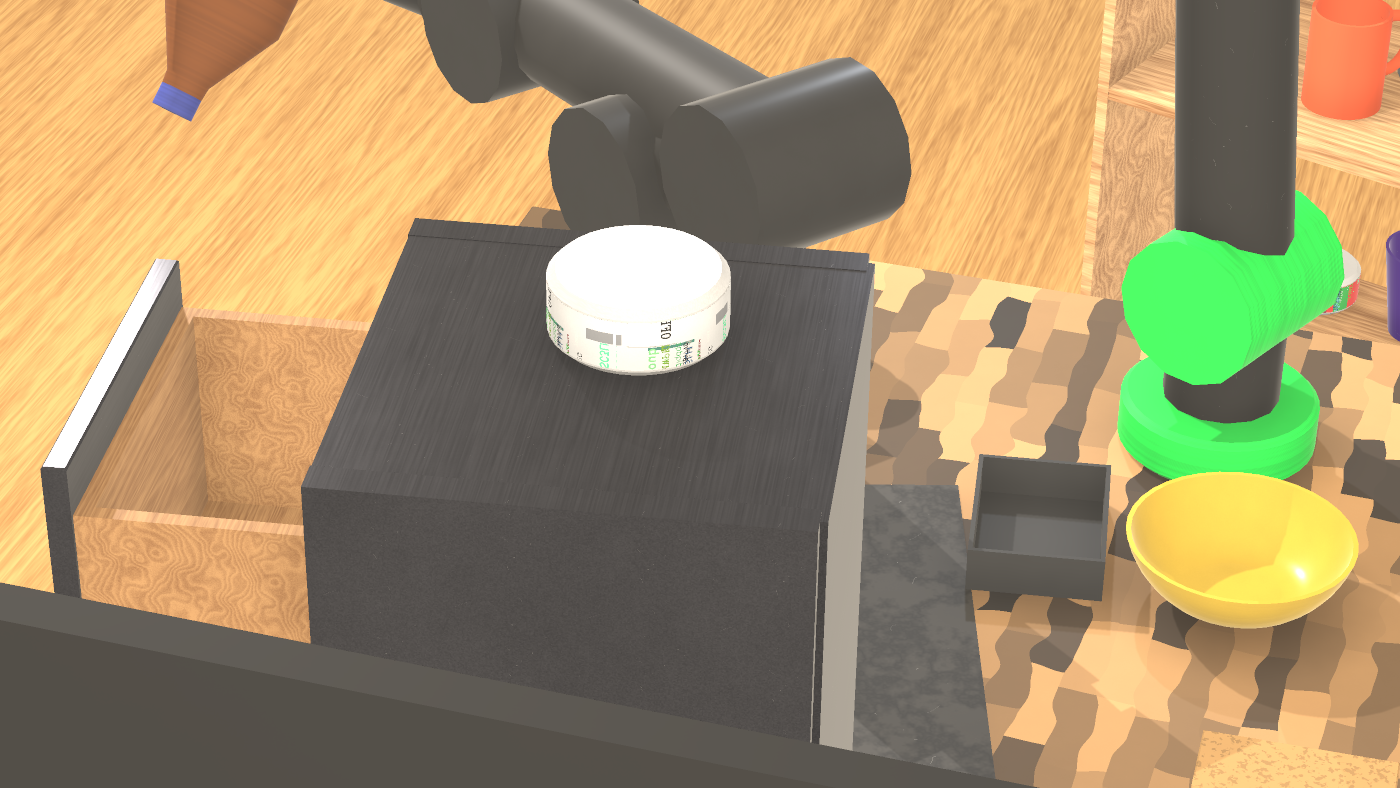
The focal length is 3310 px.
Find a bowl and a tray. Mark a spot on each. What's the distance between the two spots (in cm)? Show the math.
Bowl: pixel (1241, 547), depth ≈ 196.3 cm
Tray: pixel (1039, 527), depth ≈ 198.5 cm
Offset in the image plane ≈ 11.8 cm
Depth offset = 198.5 - 196.3 = 2.2 cm
Distance = √(offset in the image plane² + depth offset²) = √(11.8² + 2.2²) = 12.0 cm
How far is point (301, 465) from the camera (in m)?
1.670
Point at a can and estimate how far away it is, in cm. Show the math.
Location: (638, 299)
Edge pixels: (546, 300), (730, 300)
Span in pixels = 730 - 546 = 184 px
Real span ≈ 8.4 cm
Distance from the camera = focal length · real span / span in pixels = 3310 · 8.4 / 184 = 151.1 cm
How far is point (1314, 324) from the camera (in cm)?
306.4
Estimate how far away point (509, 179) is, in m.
3.866
